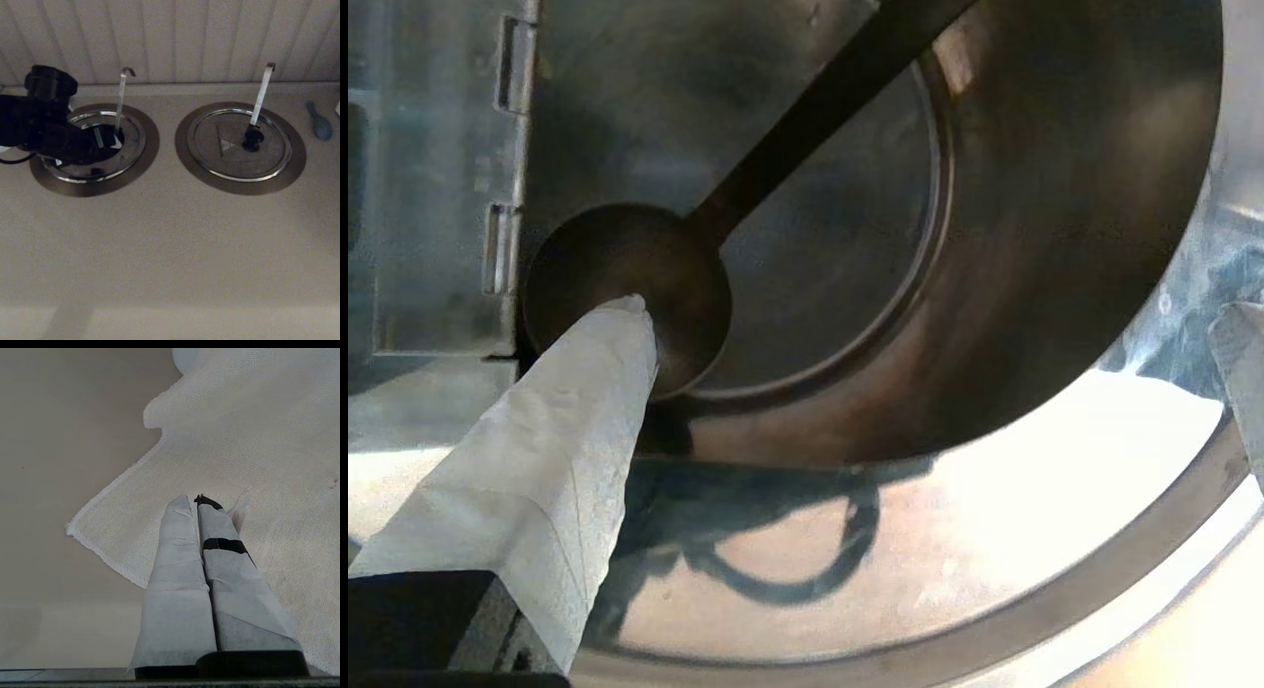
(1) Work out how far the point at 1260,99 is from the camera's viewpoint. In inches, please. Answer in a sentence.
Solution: The camera is 5.7 inches from the point at 1260,99.
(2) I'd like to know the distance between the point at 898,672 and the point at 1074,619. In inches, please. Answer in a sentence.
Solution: I get 1.5 inches.
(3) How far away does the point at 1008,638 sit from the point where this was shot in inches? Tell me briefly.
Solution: Looks like 5.6 inches.
